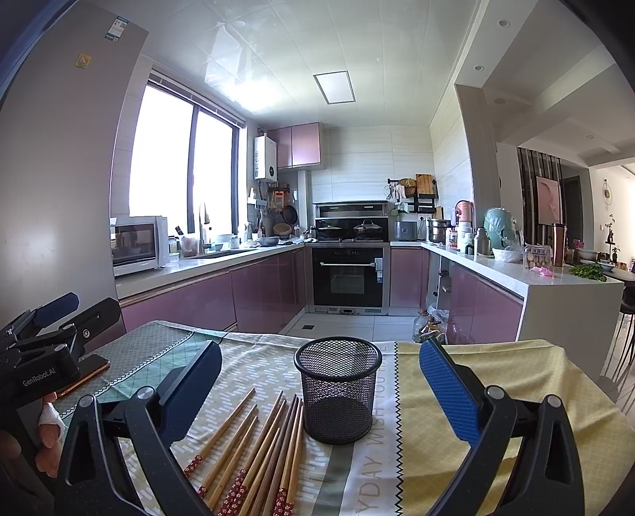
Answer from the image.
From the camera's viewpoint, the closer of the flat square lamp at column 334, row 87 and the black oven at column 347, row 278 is the flat square lamp.
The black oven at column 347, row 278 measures 79 cm across.
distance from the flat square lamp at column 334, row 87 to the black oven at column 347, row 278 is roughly 192 cm
